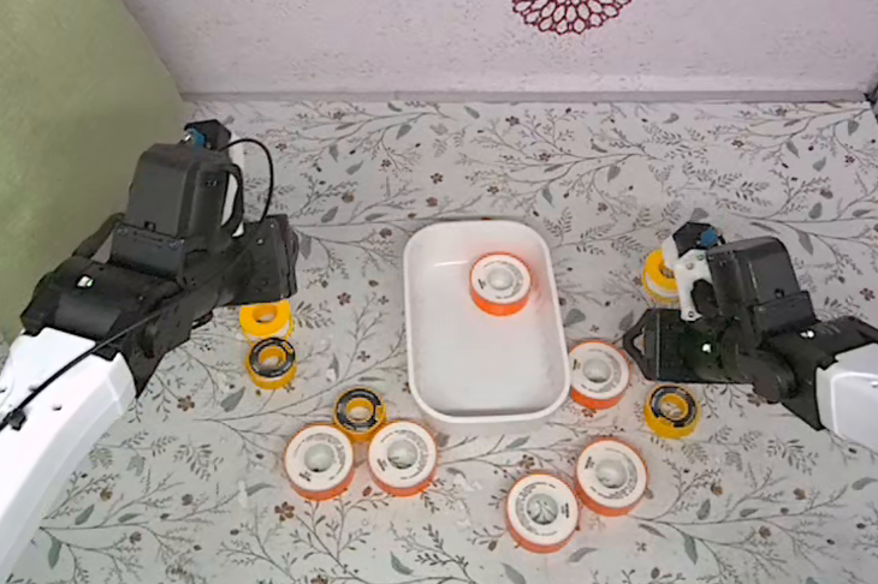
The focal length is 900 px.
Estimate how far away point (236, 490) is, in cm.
89.2
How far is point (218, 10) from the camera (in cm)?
117.8
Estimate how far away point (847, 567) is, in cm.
84.7
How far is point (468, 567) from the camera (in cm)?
84.7
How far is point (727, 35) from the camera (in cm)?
122.6
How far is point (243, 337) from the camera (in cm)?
100.1
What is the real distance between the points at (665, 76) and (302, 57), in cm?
51.6
